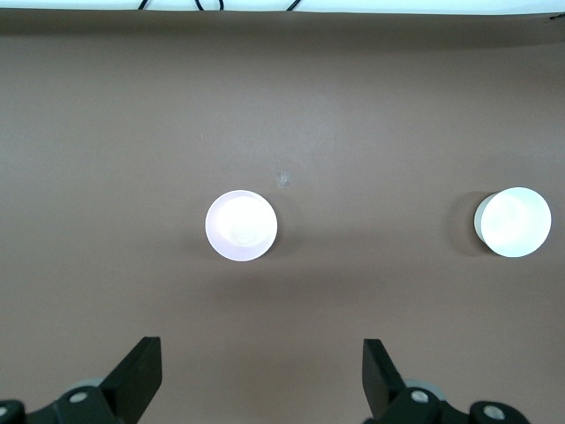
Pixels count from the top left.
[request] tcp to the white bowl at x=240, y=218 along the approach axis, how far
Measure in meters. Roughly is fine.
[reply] 0.44
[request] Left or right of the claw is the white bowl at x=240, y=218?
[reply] left
